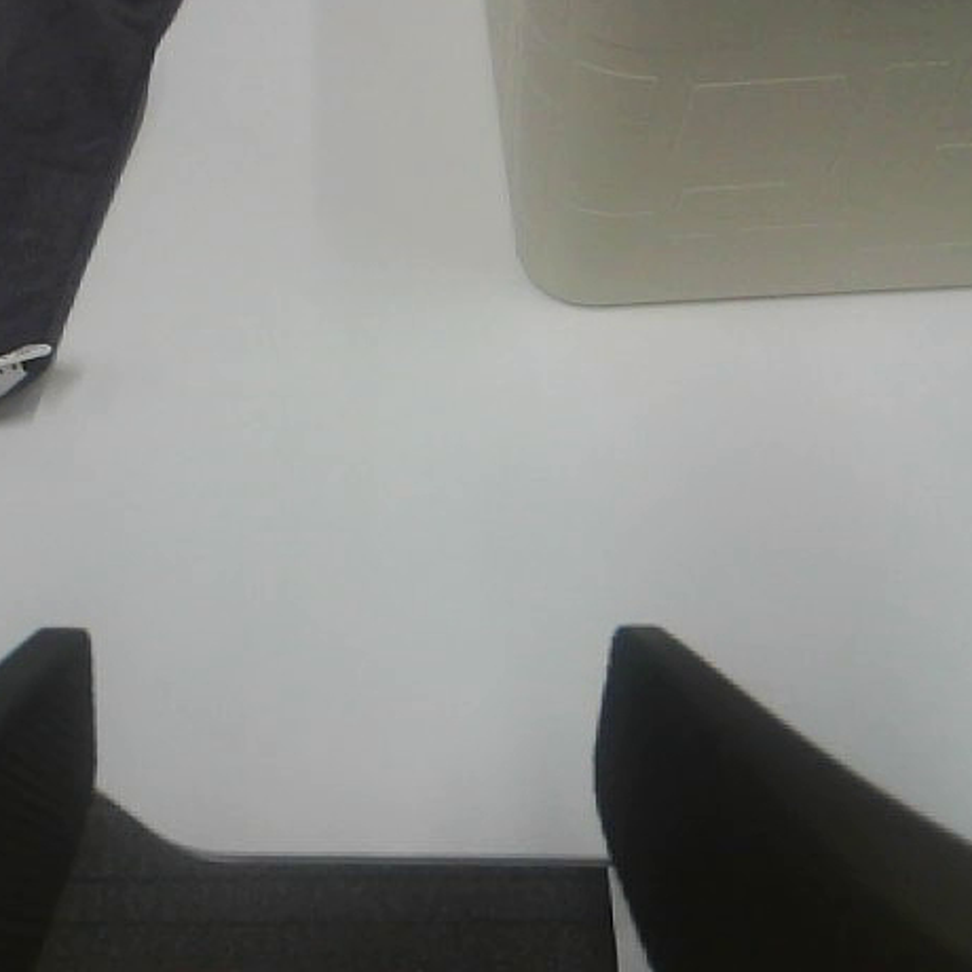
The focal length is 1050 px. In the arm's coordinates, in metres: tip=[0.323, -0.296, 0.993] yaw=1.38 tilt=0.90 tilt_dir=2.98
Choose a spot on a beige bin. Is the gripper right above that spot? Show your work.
Beige bin: at (732, 125)
Spot straight below the gripper: (354, 931)
Error right in the image ~ 0.127 m
Error up in the image ~ 0.229 m
Image right, in the arm's axes = (cos(yaw), sin(yaw)) = (cos(1.38), sin(1.38)) = (0.190, 0.982)
Image up, in the arm's axes = (-sin(yaw), cos(yaw)) = (-0.982, 0.190)
Move = error right * image right + error up * image up = 0.127 * (0.190, 0.982) + 0.229 * (-0.982, 0.190) = (-0.201, 0.168) m
Target = tip + move = (0.323, -0.296) + (-0.201, 0.168) = (0.122, -0.128) m
Length of the move = sqrt((-0.201)**2 + 0.168**2) = 0.262 m
Lined up (within 0.02 m)? 0.262 >= 0.02, so no
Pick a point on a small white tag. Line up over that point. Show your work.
Small white tag: at (3, 370)
Spot straight below the gripper: (354, 931)
Error right in the image ~ -0.145 m
Error up in the image ~ 0.214 m
Image right, in the arm's axes = (cos(yaw), sin(yaw)) = (cos(1.38), sin(1.38)) = (0.190, 0.982)
Image up, in the arm's axes = (-sin(yaw), cos(yaw)) = (-0.982, 0.190)
Move = error right * image right + error up * image up = -0.145 * (0.190, 0.982) + 0.214 * (-0.982, 0.190) = (-0.238, -0.102) m
Target = tip + move = (0.323, -0.296) + (-0.238, -0.102) = (0.085, -0.398) m
Length of the move = sqrt((-0.238)**2 + (-0.102)**2) = 0.259 m
Lined up already (within 0.02 m)? 0.259 >= 0.02, so no
